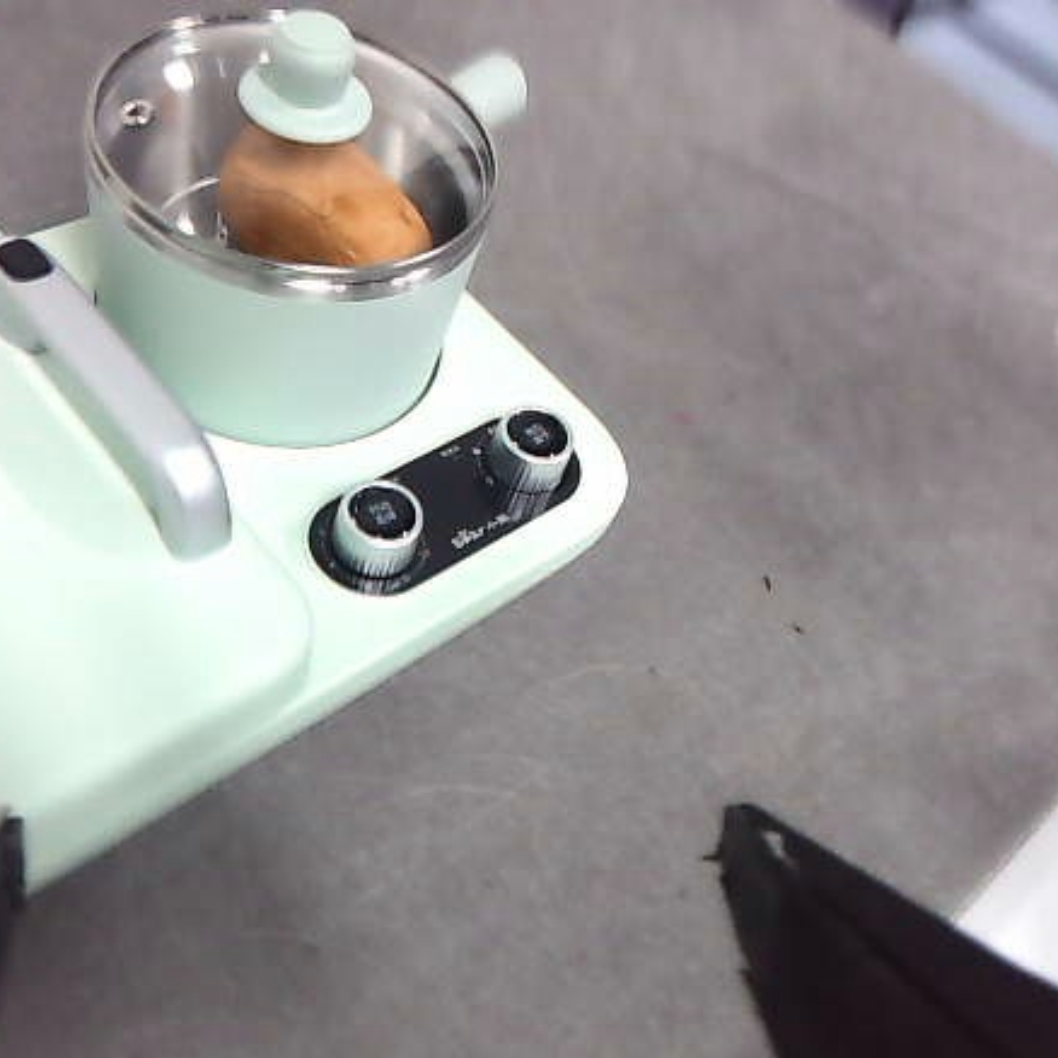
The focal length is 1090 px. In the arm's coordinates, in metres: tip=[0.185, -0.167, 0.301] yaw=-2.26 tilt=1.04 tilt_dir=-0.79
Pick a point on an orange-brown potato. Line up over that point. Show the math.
Orange-brown potato: pixel (320, 199)
Going straight down, the gripper lands: below the image
Offset right in the image ≈ -0.001 m
Offset up in the image ≈ 0.320 m
Image right, in the arm's axes = (cos(yaw), sin(yaw)) = (cos(-2.26), sin(-2.26)) = (-0.636, -0.772)
Image up, in the arm's axes = (-sin(yaw), cos(yaw)) = (0.772, -0.636)
Move = offset right × image right + offset up × image up = -0.001 × (-0.636, -0.772) + 0.320 × (0.772, -0.636) = (0.248, -0.203) m
Goal = tip + move = (0.185, -0.167) + (0.248, -0.203) = (0.433, -0.370) m
Distance to move = √(0.248² + (-0.203)²) = 0.320 m
Already lined up (within 0.02 m)? 0.320 ≥ 0.02, so no
